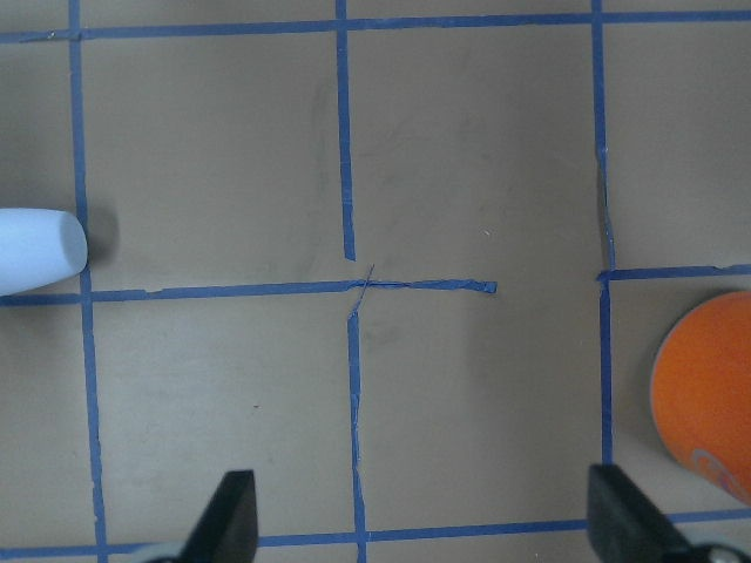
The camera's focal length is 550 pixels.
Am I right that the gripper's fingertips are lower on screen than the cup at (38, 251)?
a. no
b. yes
b. yes
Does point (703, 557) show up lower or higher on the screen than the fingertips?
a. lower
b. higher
a. lower
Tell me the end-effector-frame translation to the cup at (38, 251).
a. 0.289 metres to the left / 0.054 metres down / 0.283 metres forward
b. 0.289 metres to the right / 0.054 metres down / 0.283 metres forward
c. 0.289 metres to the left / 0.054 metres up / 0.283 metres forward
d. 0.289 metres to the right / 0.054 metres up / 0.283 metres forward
c. 0.289 metres to the left / 0.054 metres up / 0.283 metres forward
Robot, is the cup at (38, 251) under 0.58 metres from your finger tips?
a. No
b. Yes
b. Yes
